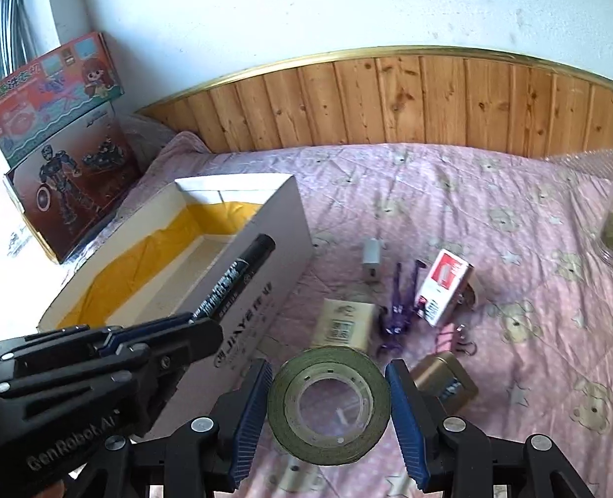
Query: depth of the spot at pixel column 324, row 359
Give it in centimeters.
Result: 11.3 centimeters
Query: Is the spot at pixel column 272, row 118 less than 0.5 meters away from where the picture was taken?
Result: No
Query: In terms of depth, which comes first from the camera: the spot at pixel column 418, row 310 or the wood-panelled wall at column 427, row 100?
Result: The spot at pixel column 418, row 310
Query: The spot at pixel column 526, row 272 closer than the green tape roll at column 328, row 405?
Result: No
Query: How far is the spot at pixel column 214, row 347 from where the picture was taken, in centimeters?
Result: 14.6 centimeters
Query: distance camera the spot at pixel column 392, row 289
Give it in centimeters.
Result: 33.2 centimeters
